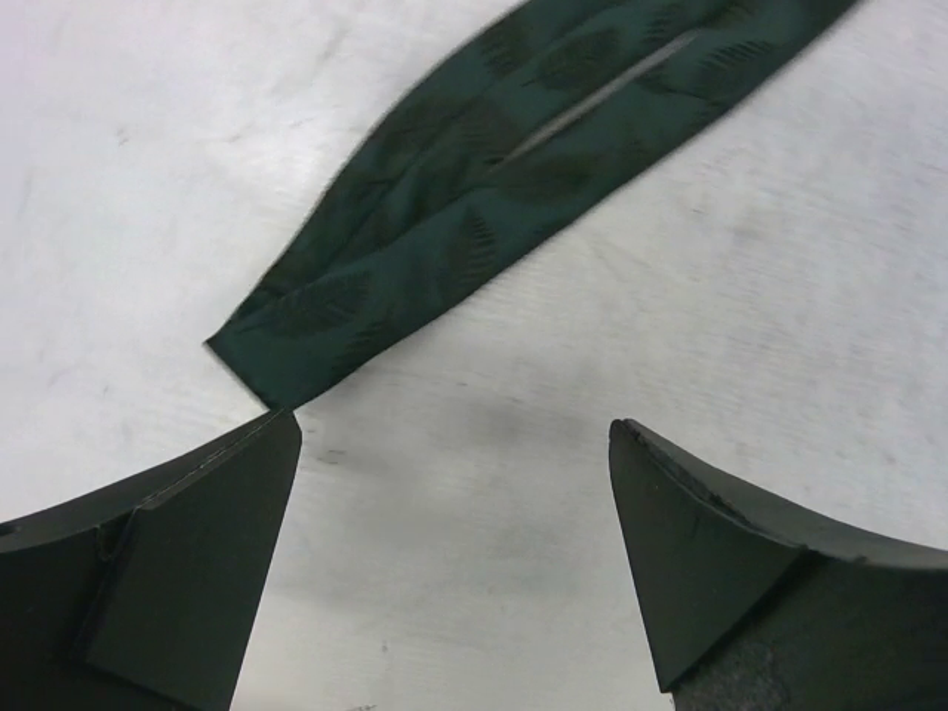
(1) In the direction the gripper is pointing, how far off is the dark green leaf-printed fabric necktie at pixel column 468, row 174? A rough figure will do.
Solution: 104 mm
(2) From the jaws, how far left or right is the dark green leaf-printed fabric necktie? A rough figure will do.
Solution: right: 3 mm
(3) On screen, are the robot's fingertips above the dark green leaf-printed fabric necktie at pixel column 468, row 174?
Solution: no
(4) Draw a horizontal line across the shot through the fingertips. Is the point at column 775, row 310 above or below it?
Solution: above
